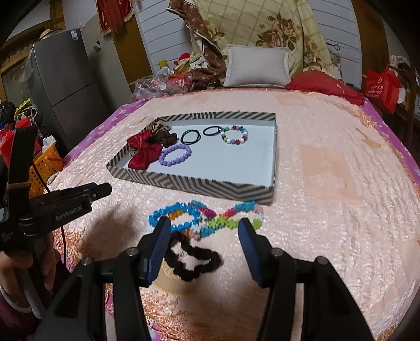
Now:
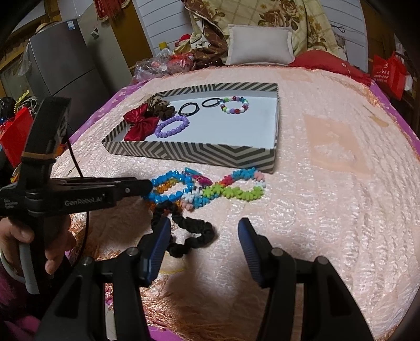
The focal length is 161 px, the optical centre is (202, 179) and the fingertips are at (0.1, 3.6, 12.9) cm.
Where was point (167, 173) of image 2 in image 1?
[175, 204]
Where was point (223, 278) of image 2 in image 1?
[229, 298]
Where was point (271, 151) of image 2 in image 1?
[269, 188]
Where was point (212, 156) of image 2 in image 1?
[216, 190]
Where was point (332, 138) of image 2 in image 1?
[325, 168]
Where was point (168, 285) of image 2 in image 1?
[180, 305]
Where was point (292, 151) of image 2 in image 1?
[288, 183]
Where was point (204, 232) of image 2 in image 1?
[212, 260]
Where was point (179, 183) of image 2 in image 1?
[185, 213]
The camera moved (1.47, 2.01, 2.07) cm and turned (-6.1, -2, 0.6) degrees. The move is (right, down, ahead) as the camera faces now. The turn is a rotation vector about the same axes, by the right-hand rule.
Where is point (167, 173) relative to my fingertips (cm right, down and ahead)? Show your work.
Same point in image 1: (175, 204)
Lens distortion: small
With the camera's turn undone = (175, 204) rotated by (6.1, 2, -0.6) degrees = (181, 187)
Shift in x = 181 - 167 = 14 px
Pixels from centre = 181 - 202 = -21 px
Depth = (focal length * move right - pixels from centre * move ahead) / shift = (161 * 1.47 - (-21) * 2.07) / 14 = (236.67 - (-43.47)) / 14 = 280.14 / 14 = 20.0 cm
Right of the camera ~ -4.5 cm
Down from the camera ~ -0.7 cm
From the fingertips = (right, down, depth) - fingertips = (-4.5, -0.7, 20.0) - (0.1, 3.6, 12.9) = (-4.6, -4.3, 7.1) cm
Between the fingers? no
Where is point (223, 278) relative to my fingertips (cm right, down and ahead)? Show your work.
Same point in image 1: (229, 298)
Lens distortion: too large to triangulate
Depth ~ 11.9 cm
Right of the camera ~ 1.8 cm
Down from the camera ~ 8.6 cm
From the fingertips = (right, down, depth) - fingertips = (1.8, 8.6, 11.9) - (0.1, 3.6, 12.9) = (1.7, 5.0, -1.0) cm
Between the fingers? no
